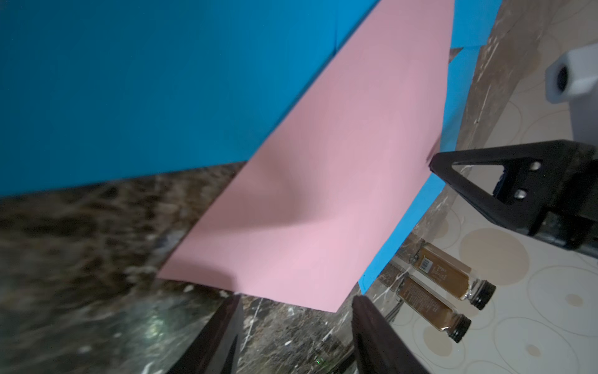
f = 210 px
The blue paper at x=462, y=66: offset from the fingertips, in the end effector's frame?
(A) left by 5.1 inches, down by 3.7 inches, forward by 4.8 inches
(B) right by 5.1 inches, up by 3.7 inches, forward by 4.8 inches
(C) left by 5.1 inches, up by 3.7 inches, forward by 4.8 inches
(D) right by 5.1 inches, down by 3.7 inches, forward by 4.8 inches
(B) right by 5.1 inches, up by 3.7 inches, forward by 4.8 inches
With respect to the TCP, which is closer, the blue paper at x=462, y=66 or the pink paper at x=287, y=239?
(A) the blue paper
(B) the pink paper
(B) the pink paper
